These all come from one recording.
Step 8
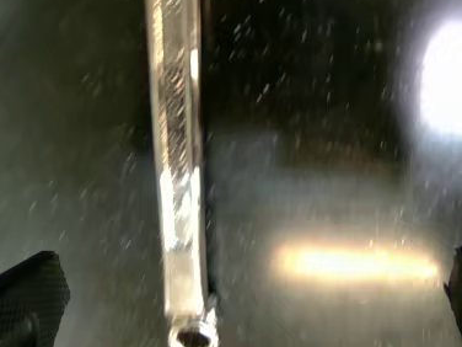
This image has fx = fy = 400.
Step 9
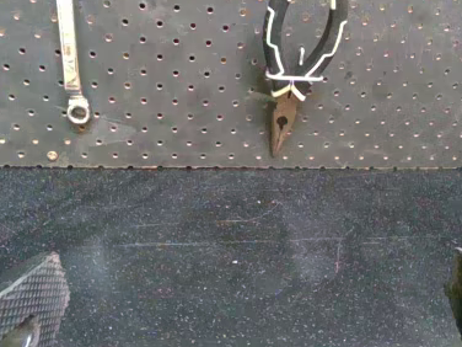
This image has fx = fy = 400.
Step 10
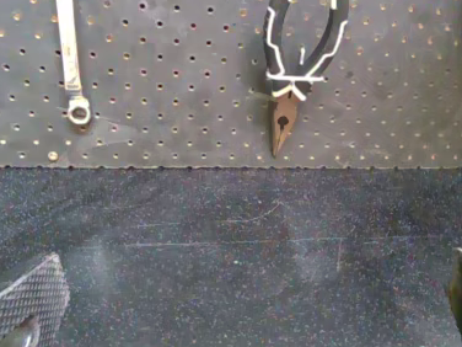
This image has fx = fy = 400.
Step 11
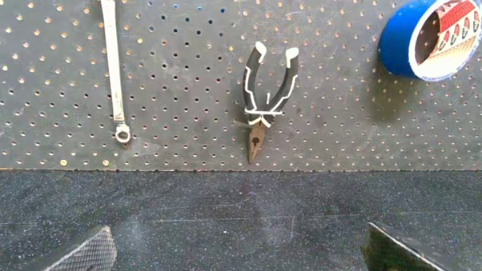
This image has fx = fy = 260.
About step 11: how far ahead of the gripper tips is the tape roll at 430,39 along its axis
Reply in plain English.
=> Looks like 30.2 cm.
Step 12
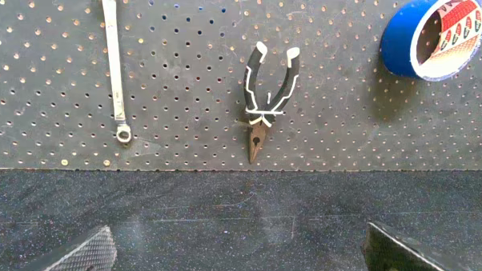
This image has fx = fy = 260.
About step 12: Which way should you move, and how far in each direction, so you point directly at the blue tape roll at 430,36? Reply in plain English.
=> Shift it 23.4 cm right and 5.1 cm up.
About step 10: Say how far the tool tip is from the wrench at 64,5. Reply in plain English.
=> Approximately 26.9 cm.
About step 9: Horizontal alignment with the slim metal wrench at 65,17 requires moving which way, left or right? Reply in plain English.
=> Left, no doubt.
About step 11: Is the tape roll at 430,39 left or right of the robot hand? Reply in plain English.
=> For the tape roll at 430,39, it's right.
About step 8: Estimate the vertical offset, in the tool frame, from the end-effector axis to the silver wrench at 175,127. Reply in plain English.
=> Around 2.5 cm up, I think.
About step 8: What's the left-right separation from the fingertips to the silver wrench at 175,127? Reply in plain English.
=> My estimate is 2.2 cm left.
